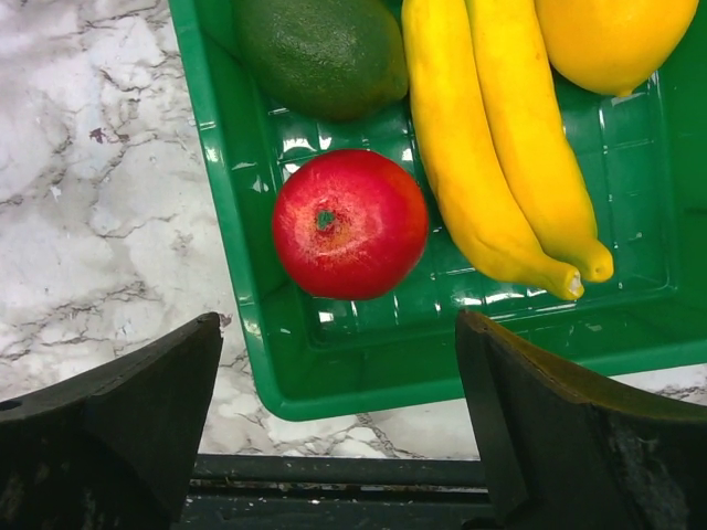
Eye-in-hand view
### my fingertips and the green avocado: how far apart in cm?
11.6 cm.

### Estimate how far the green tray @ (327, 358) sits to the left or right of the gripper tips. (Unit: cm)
1.1 cm left.

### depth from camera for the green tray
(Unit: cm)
25.6 cm.

